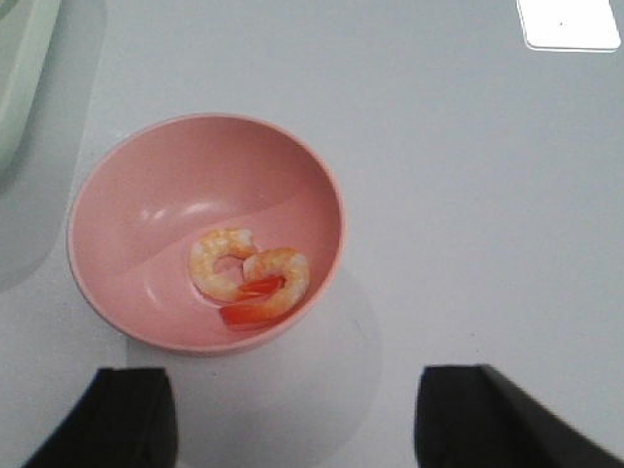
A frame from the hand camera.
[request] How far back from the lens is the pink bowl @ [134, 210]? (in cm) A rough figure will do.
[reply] 33 cm
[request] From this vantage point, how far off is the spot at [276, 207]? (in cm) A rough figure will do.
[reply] 36 cm
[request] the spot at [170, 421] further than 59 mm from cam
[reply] Yes
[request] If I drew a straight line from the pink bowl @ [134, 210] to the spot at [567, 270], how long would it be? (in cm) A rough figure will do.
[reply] 25 cm
